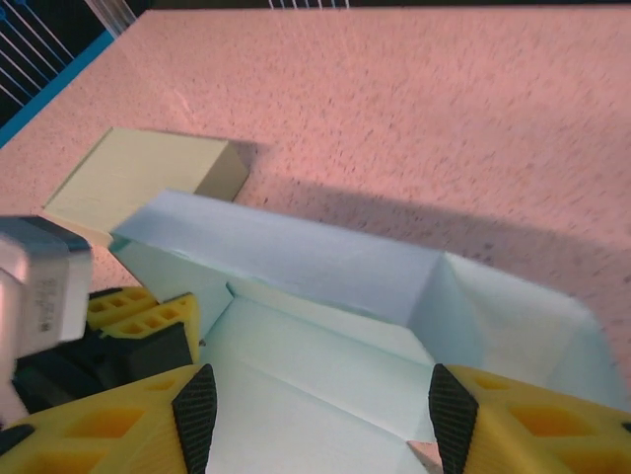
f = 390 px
Input: Please tell me the depth of pixel [360, 305] as seen from the camera. Tell me briefly.
Output: I'd say 12.8 cm.
Input: Estimate the camera's range to pixel [464, 227]. Tell me briefly.
Output: It's about 25.0 cm away.
Input: What is the distance between the camera and pixel [374, 32]? Tell me briefly.
Output: 39.7 cm.
